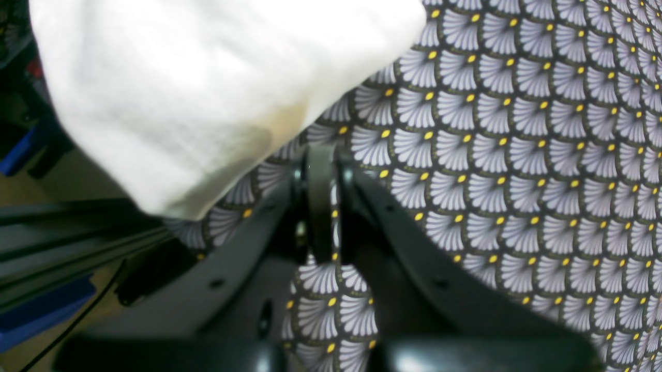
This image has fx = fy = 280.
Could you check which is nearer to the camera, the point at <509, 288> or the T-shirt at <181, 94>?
The nearer one is the T-shirt at <181, 94>.
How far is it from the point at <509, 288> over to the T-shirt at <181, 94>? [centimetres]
Best guess: 22.6 cm.
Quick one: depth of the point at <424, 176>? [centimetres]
Depth: 18.1 cm.
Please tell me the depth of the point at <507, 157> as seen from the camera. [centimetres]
The point at <507, 157> sits about 19.0 cm away.
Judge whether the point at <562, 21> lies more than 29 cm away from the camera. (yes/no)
No.
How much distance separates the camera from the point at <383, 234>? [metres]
Around 0.074 m.
